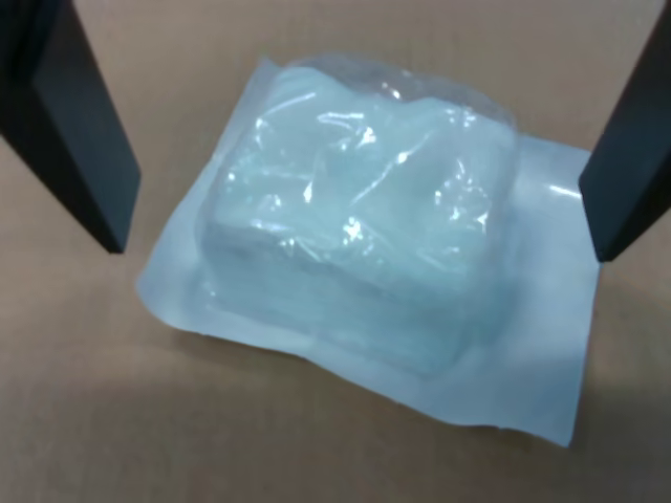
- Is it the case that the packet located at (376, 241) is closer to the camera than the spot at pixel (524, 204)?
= Yes.
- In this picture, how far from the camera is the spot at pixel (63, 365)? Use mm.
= 127
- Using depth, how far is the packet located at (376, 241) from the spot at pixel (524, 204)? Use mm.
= 47
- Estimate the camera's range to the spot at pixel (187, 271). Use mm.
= 128
